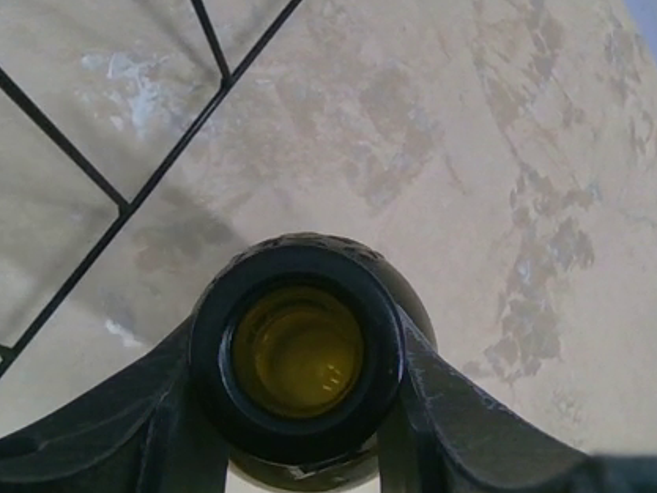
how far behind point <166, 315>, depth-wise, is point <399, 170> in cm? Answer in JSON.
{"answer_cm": 7.3}
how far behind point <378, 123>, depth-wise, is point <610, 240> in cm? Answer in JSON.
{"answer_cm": 15.9}
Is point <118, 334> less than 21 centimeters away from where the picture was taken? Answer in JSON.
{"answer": false}
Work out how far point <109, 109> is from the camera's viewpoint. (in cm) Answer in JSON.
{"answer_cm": 34.6}
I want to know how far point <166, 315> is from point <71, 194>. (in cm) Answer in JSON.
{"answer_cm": 8.5}
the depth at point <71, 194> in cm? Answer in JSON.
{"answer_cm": 34.4}
